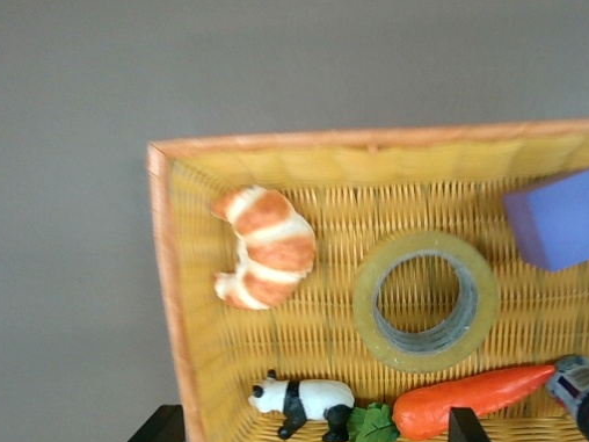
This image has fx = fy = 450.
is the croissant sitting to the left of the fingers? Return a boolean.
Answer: True
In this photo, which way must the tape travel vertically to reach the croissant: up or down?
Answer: Up
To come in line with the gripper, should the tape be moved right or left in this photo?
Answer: Left
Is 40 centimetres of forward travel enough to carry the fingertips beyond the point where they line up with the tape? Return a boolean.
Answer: True
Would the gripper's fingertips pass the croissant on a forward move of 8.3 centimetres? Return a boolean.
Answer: False
